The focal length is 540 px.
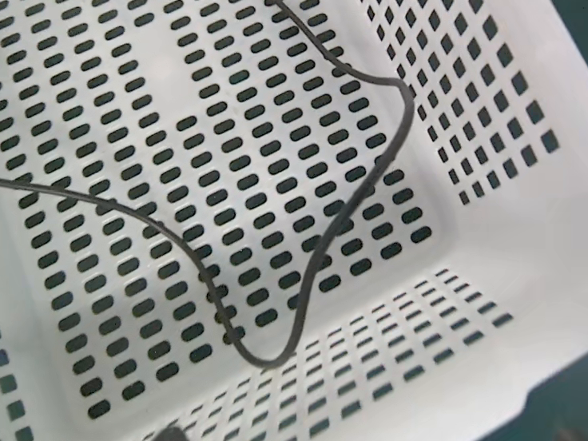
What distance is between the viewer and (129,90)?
0.899 feet

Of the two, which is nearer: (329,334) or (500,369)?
(500,369)

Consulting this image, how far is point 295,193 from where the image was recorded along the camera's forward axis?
0.255 metres

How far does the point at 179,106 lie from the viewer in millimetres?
267

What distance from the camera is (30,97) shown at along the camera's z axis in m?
0.280

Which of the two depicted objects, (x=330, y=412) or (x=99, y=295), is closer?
(x=330, y=412)

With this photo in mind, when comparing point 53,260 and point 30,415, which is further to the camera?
point 53,260

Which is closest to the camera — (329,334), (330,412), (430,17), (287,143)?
(330,412)

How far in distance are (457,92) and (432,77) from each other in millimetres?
16

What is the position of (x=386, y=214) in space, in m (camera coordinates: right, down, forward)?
(0.045, -0.003, 0.250)

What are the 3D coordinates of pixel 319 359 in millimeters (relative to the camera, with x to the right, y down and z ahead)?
(11, 48, 209)

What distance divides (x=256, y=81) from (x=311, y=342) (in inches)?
4.65

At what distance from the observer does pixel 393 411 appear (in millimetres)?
149

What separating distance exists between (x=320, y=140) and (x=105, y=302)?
11.9 cm

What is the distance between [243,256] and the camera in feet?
0.849

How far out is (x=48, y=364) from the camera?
0.257 metres

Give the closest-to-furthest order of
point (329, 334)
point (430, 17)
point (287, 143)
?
point (430, 17) < point (329, 334) < point (287, 143)

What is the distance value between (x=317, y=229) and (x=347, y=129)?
0.047 m

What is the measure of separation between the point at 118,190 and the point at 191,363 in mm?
81

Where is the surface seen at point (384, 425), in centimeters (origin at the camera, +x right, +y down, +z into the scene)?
(2.5, 5.0, 14.8)

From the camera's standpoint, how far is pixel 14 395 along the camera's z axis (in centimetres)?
24.3

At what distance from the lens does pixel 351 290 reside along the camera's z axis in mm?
247

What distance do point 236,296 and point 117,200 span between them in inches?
2.78
